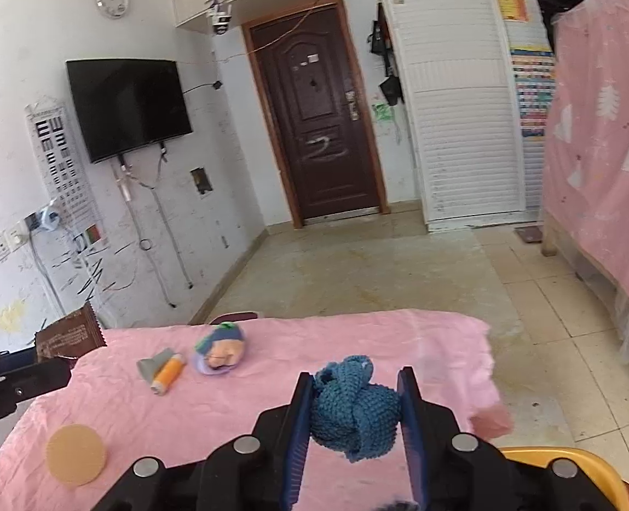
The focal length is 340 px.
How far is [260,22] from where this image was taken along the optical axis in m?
2.40

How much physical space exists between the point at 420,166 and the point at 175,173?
1629mm

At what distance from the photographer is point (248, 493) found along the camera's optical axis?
0.204 feet

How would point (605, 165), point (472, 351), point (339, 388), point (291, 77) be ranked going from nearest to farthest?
point (339, 388)
point (472, 351)
point (605, 165)
point (291, 77)

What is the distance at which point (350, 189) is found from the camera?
9.834ft

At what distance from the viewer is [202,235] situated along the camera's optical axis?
2203mm

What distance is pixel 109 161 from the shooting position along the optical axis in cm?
143.1

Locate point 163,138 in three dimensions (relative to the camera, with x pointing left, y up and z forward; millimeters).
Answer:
(916, 719, 1798)

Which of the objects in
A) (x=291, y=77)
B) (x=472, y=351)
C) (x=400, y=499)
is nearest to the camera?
(x=400, y=499)

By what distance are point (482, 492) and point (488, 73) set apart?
2.45 m

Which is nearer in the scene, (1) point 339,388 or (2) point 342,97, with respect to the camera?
(1) point 339,388

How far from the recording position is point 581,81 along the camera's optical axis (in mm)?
1050

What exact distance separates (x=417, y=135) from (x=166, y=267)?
1.79 meters

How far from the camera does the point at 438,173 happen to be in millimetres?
2204

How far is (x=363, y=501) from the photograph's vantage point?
161 mm

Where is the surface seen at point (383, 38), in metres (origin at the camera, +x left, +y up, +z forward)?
(-0.404, 1.475, 1.883)

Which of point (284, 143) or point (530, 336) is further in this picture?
point (284, 143)

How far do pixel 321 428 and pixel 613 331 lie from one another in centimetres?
158.2

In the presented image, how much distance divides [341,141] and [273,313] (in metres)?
1.70

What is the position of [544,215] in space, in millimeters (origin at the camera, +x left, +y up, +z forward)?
(-1306, 275, 1604)

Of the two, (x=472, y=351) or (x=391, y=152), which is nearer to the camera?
(x=472, y=351)

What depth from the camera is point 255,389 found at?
0.29 meters

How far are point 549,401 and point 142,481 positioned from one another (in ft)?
4.12
